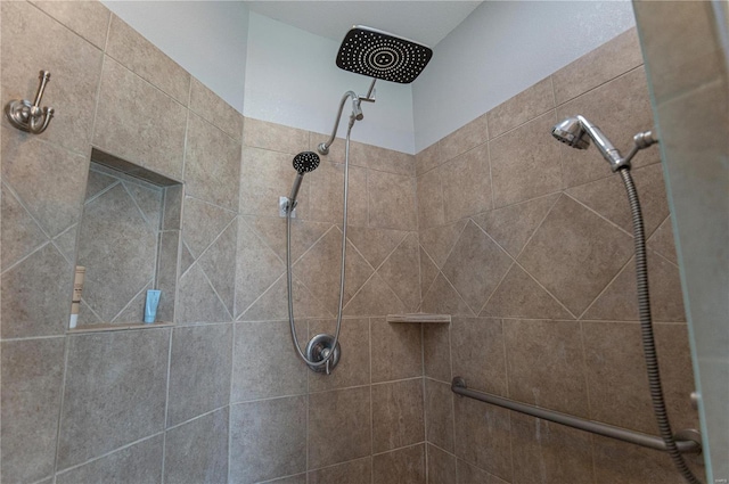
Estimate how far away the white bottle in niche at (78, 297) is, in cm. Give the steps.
Opposite edges: (80, 266), (73, 329)
Actual size ≈ 14.9 cm
Apparent size = √((80 − 73)² + (329 − 266)²) = 63 px
Focal length ≈ 330 px
Distance from the camera = focal length × actual size ÷ apparent size = 330 × 14.9 ÷ 63 = 78.0 cm
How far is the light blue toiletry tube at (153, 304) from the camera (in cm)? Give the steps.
Opposite edges: (154, 289), (150, 323)
Actual size ≈ 10.4 cm
Apparent size = √((154 − 150)² + (323 − 289)²) = 34 px
Distance from the camera = focal length × actual size ÷ apparent size = 330 × 10.4 ÷ 34 = 100.9 cm
